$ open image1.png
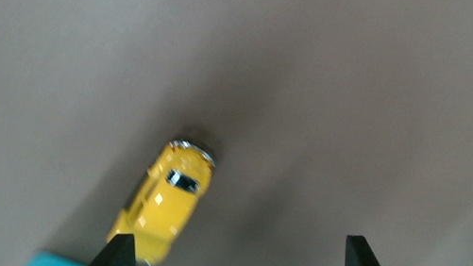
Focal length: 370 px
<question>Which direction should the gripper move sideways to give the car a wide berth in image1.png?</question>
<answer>Right.</answer>
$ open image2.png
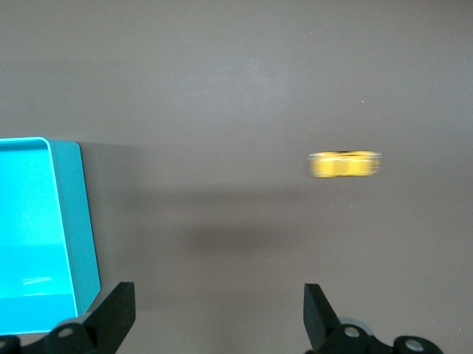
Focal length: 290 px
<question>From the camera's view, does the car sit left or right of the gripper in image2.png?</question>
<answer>Right.</answer>
